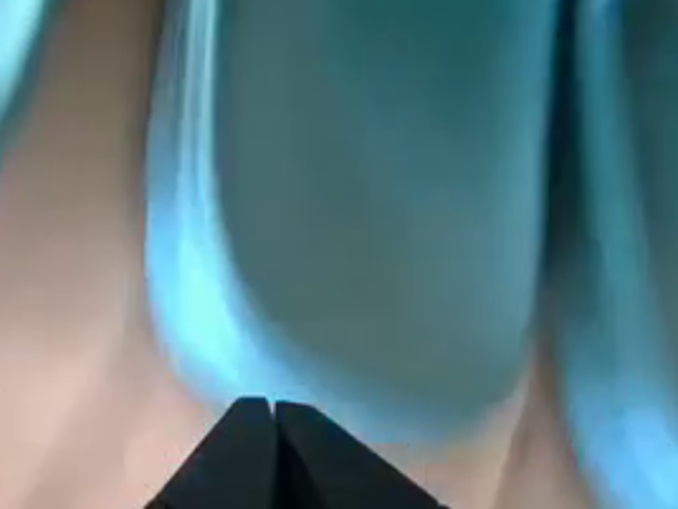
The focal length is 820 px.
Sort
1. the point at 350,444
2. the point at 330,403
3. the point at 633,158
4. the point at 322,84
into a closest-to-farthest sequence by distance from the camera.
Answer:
the point at 350,444
the point at 330,403
the point at 322,84
the point at 633,158

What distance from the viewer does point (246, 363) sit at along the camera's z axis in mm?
140

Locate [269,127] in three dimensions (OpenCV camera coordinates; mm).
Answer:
(-13, -23, 152)

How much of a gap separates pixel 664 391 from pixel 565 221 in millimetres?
43

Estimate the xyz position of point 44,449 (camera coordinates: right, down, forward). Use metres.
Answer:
(-0.051, 0.034, 0.135)

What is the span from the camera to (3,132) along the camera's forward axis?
0.120m

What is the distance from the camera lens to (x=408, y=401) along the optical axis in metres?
0.152

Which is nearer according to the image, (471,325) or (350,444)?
(350,444)

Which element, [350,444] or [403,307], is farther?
[403,307]

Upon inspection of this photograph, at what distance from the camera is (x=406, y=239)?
0.535 feet

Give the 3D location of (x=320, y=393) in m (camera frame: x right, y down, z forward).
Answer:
(-0.004, 0.024, 0.141)

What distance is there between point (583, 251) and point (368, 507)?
133 mm

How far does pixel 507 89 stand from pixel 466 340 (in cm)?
6.0

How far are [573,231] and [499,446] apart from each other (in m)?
0.052

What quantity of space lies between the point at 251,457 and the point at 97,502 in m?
0.067

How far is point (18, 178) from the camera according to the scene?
147 mm

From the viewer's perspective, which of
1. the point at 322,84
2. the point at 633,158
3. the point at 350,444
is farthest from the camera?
the point at 633,158

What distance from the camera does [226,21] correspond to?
152 mm

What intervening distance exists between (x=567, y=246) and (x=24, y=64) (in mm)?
129

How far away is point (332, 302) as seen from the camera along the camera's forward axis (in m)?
0.149

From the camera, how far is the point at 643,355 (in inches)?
7.30

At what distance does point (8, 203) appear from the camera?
14.4cm
